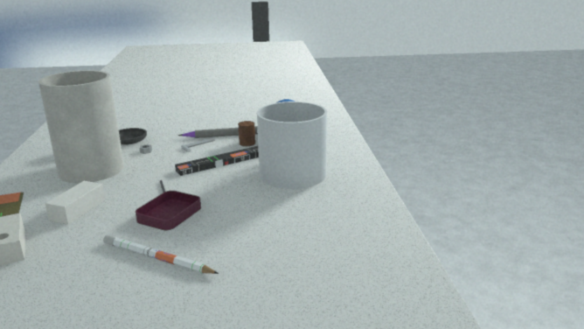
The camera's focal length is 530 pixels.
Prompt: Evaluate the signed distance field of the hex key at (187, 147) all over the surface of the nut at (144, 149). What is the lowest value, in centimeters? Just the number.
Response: 4.3

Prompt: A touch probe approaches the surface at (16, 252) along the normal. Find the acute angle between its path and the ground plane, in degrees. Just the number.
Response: 0

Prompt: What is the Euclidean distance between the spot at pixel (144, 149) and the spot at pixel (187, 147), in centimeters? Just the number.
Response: 6.3

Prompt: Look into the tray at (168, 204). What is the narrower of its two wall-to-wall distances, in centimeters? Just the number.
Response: 4.9

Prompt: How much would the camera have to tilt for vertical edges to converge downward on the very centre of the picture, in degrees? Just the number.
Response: 67

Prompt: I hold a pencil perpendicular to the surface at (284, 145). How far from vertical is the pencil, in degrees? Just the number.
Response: 90

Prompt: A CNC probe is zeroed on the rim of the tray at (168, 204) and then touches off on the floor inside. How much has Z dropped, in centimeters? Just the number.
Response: 1.1

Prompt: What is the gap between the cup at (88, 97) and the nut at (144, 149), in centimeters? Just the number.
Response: 3.7

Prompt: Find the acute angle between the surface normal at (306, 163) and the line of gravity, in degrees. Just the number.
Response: 90

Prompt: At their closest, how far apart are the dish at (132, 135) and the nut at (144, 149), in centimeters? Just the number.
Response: 2.7

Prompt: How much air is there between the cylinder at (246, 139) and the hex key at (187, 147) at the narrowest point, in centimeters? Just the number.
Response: 4.1

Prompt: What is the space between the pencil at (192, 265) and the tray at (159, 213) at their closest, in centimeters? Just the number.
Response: 4.1

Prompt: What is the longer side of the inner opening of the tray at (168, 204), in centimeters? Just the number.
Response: 6.2

